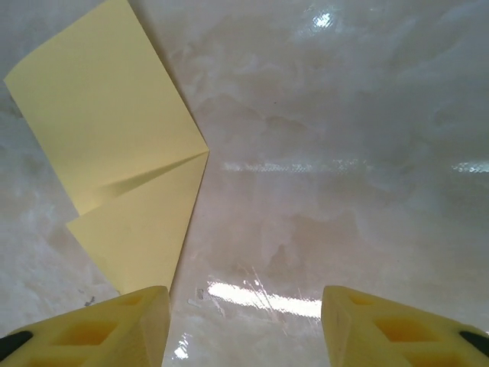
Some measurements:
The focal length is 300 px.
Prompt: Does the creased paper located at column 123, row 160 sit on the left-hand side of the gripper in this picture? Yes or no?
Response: yes

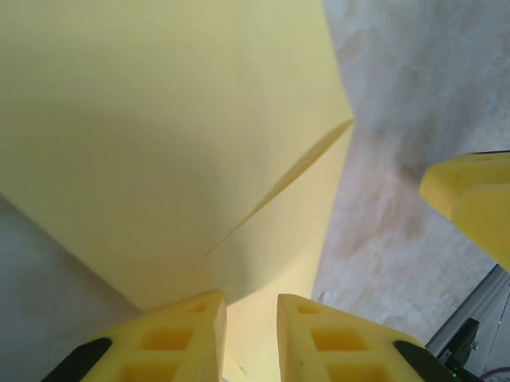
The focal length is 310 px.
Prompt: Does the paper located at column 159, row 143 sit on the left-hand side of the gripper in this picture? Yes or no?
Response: yes

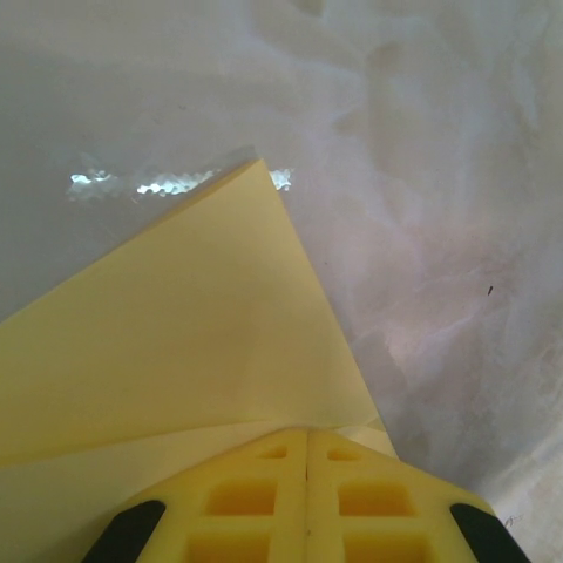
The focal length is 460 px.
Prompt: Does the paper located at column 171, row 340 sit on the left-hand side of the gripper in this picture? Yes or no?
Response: yes

